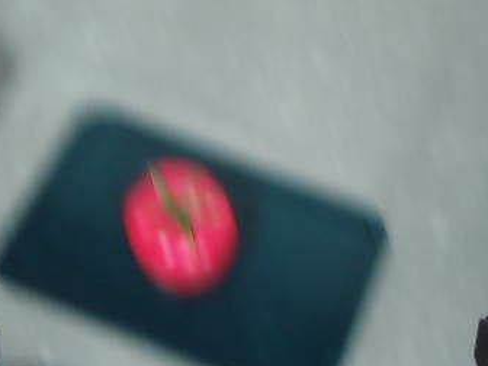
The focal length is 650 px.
Q1. To put the tomato at [180, 225] where the tray at [297, 308] is, should it go right or left in the photo?
A1. right

Q2. Relative to the photo, should the tray at [297, 308] be pushed down or up so it arrives at the tomato at [180, 225]?
A2. up

Q3. Is the tray at [297, 308] narrower than a width of 100 millimetres?
A3. no

